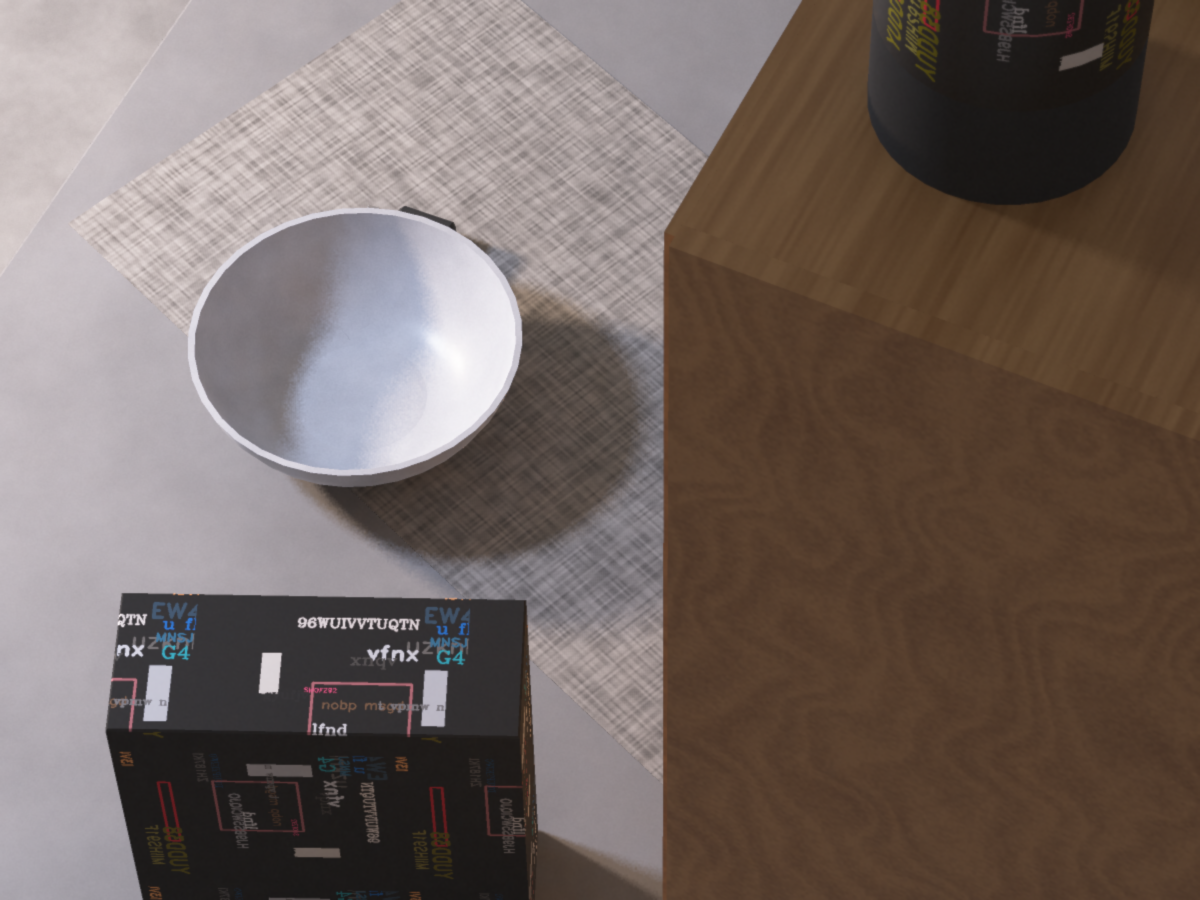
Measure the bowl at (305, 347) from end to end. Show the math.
Real span ≈ 14.9 cm
Endpoints: (188, 347), (520, 347)
Span in the image = 520 - 188 = 332 px
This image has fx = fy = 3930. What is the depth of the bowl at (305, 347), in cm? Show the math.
Depth = focal length · real span / span in the image = 3930 · 14.9 / 332 = 176.4 cm
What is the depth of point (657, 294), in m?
1.832
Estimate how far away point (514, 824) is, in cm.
153.9
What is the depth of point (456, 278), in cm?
180.0
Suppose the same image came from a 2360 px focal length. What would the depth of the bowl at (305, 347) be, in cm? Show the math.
Depth = focal length · real span / span in the image = 2360 · 14.9 / 332 = 105.9 cm
